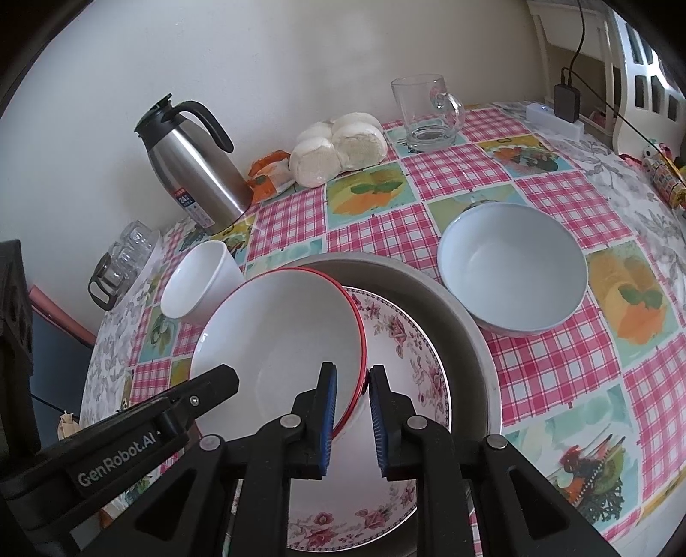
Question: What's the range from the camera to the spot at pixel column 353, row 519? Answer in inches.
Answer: Its depth is about 4.5 in.

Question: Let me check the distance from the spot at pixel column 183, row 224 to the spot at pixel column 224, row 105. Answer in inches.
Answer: The distance is about 12.0 in.

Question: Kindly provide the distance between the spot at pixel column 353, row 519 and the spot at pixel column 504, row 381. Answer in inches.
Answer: Somewhere around 5.5 in.

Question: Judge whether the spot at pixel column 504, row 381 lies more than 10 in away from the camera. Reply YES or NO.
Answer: NO

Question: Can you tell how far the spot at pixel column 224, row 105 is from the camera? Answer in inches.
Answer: It's about 15.5 in away.

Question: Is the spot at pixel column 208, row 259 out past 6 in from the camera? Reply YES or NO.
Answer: YES

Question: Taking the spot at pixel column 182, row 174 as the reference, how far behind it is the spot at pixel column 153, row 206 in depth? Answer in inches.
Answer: It's 8.5 in deeper.

